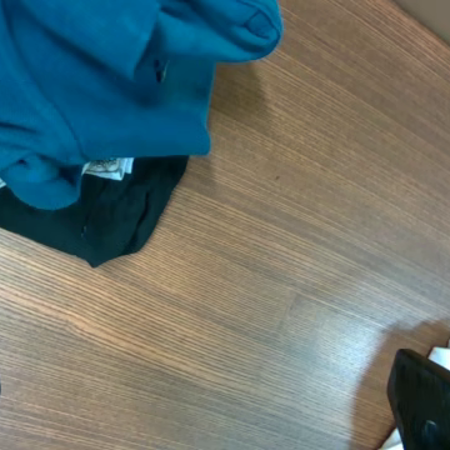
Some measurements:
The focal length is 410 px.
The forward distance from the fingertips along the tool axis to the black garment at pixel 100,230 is 17.0 cm.
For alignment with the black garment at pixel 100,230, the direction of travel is left.
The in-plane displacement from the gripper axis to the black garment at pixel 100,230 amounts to 6.3 cm to the left and 4.9 cm down.
